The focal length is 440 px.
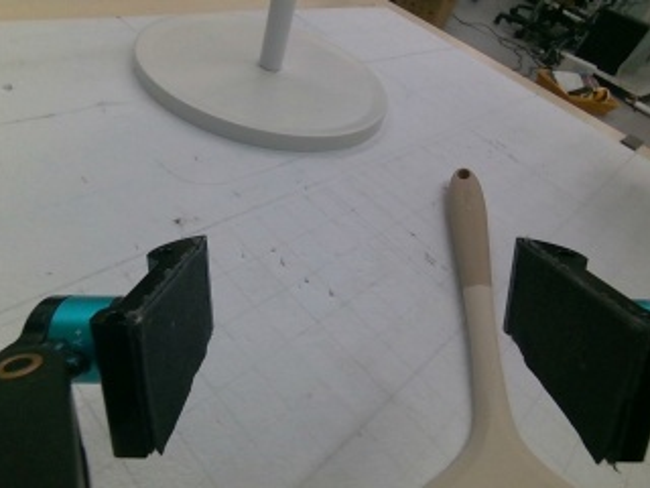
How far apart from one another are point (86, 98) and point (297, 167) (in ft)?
0.483

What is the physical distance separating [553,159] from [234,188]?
0.313m

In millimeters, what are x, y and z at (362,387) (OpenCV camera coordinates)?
(17, 63, 196)

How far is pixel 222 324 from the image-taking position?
7.81 inches

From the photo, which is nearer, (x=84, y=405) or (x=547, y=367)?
(x=547, y=367)

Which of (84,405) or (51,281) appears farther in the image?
(51,281)

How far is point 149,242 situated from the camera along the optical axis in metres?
0.219

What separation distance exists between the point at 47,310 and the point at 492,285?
0.240 m

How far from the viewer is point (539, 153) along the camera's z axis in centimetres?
41.9

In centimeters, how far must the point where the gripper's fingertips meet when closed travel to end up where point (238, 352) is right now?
9.8

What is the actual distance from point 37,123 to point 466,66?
0.472 metres

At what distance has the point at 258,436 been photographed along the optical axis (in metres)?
0.169

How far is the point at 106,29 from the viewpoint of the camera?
36.2 cm

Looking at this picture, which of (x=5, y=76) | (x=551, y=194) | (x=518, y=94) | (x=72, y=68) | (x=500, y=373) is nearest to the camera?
(x=500, y=373)

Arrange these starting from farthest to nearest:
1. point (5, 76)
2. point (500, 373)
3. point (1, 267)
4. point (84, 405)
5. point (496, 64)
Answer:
point (496, 64), point (5, 76), point (500, 373), point (1, 267), point (84, 405)

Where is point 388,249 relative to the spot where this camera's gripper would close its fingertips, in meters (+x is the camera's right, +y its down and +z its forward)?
(0.031, -0.004, 0.151)

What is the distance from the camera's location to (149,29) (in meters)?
0.360

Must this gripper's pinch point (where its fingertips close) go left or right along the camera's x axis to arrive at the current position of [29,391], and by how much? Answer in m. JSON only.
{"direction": "left", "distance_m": 0.046}

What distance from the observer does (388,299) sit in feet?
0.774

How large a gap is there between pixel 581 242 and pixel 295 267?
0.747 feet

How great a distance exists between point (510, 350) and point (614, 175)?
295 mm

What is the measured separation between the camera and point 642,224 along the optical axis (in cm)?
37.6

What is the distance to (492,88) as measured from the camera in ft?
1.691

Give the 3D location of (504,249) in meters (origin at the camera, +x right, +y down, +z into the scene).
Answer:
(0.120, 0.003, 0.297)

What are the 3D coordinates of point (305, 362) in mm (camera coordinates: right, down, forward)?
(-9, 53, 196)

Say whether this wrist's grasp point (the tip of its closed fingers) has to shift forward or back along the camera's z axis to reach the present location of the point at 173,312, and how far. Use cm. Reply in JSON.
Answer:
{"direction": "back", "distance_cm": 3.4}

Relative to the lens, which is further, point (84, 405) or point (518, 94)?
point (518, 94)
